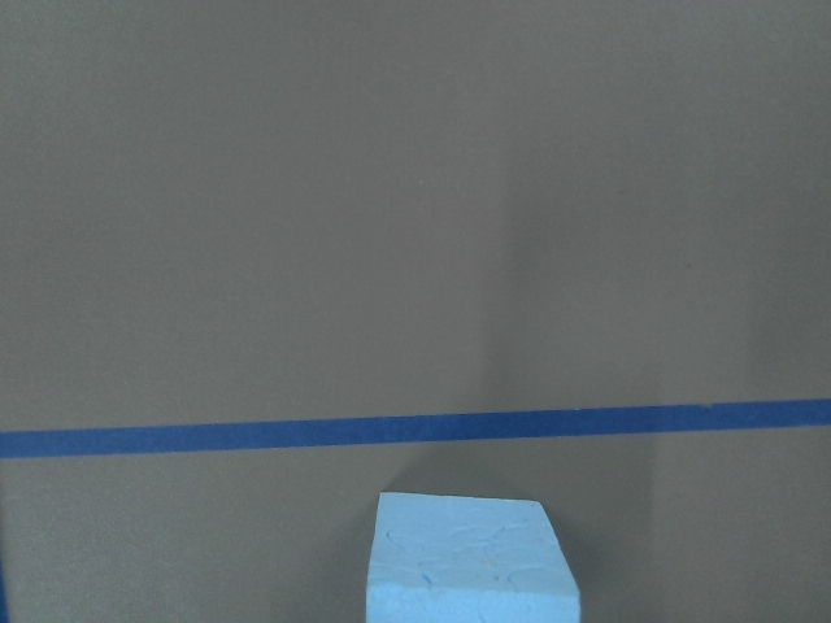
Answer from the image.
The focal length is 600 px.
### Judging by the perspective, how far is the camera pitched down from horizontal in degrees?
83°

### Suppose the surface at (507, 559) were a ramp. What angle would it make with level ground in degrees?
90°

